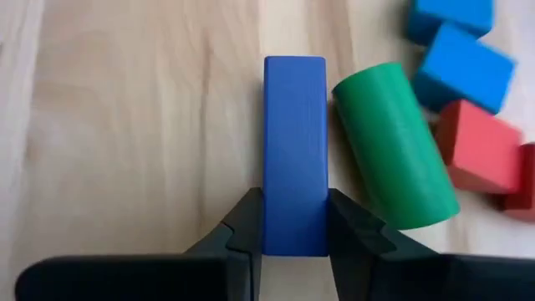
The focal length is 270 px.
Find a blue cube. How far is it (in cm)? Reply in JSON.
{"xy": [465, 71], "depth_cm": 11.5}
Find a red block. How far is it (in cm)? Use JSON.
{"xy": [478, 141], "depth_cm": 10.7}
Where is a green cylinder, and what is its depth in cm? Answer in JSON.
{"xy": [410, 187], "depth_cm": 9.6}
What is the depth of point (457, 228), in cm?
12.1
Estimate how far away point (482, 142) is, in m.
0.11
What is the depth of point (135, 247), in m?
0.10
